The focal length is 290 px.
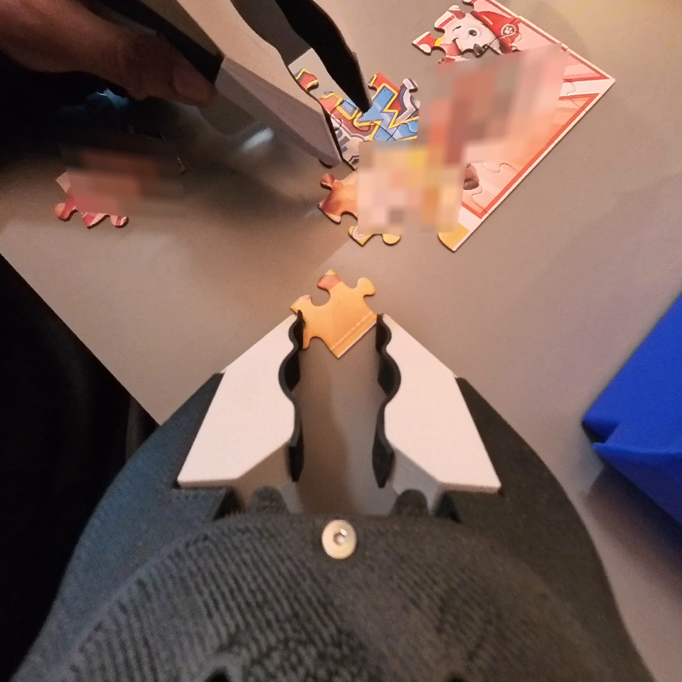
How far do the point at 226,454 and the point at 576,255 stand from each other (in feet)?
0.67

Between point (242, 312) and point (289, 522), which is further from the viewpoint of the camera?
point (242, 312)

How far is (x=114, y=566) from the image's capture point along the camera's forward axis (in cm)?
4.9

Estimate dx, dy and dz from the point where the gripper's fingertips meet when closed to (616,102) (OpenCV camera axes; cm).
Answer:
(17.7, -13.9, 3.1)

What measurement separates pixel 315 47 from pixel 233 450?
0.19 meters

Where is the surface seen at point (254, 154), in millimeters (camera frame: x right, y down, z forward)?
(-54, -116, 177)

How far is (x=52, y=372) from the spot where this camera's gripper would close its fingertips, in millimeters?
175

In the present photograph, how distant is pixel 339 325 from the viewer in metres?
0.16

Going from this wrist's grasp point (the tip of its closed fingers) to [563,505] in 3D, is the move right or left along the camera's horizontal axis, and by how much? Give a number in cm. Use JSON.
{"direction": "right", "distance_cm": 4.6}

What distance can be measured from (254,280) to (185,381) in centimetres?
6.6

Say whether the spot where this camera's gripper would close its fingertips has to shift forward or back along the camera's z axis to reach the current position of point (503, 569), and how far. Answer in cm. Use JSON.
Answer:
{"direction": "back", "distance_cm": 10.6}

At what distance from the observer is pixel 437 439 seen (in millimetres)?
72

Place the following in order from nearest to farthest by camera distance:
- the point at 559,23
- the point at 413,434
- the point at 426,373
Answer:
the point at 413,434
the point at 426,373
the point at 559,23

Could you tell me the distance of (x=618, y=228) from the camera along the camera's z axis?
0.17m

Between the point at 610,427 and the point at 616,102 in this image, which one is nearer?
the point at 610,427

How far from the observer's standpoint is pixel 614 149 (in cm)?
17.7

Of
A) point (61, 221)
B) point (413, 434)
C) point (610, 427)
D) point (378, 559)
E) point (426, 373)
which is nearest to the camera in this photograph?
point (378, 559)

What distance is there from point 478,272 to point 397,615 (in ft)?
0.53

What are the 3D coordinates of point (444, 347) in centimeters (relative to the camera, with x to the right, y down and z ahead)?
(5.6, 0.4, 15.5)

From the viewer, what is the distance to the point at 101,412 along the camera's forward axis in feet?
0.60

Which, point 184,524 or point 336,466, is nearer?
point 184,524

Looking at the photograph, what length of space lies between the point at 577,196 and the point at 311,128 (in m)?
0.16

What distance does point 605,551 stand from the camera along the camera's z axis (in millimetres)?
135

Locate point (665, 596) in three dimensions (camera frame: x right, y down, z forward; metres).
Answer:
(0.149, 0.117, 0.131)

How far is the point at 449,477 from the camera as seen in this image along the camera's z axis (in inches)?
2.50

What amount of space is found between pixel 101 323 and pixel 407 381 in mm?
168

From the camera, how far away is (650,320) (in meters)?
0.16
